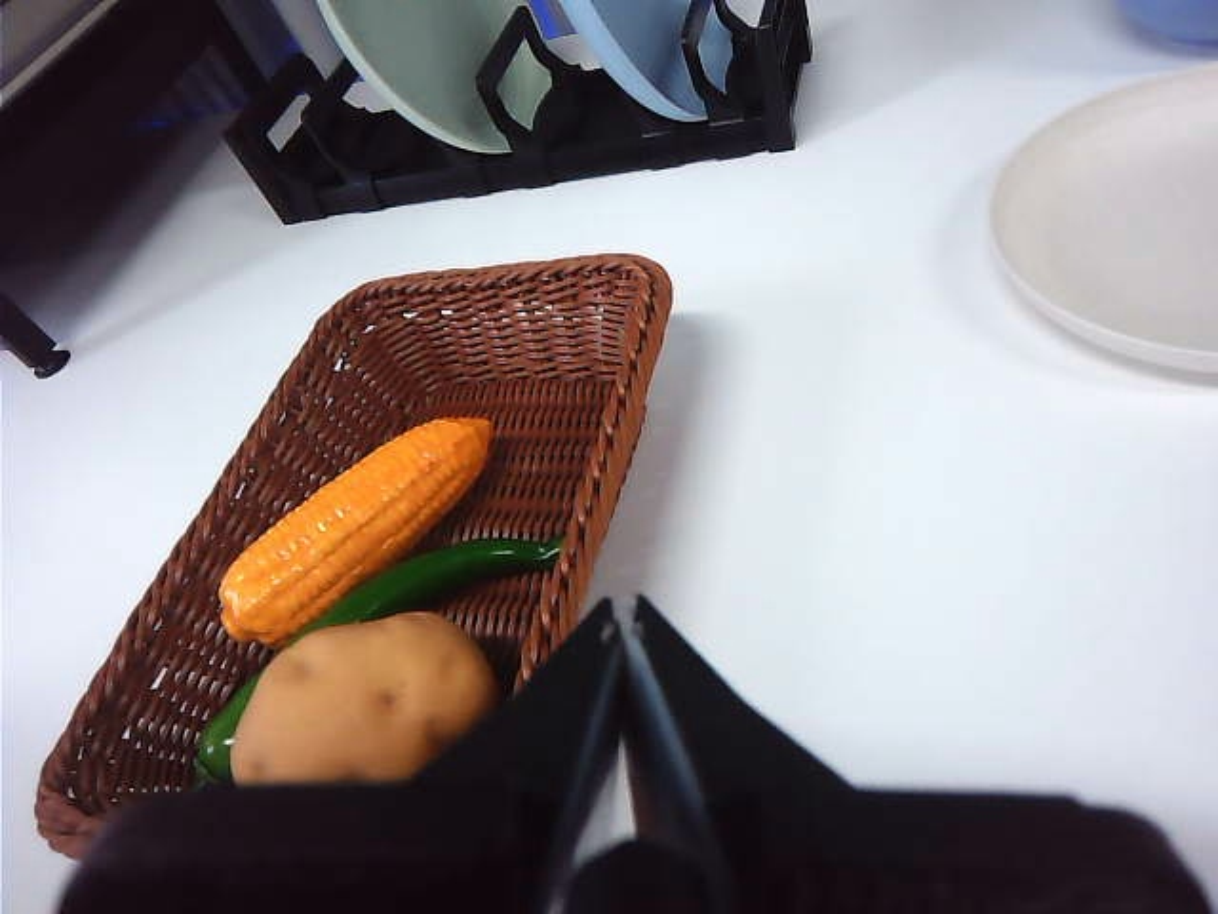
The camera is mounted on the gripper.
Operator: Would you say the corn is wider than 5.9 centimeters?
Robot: No
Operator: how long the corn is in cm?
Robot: Around 13.7 centimeters long.
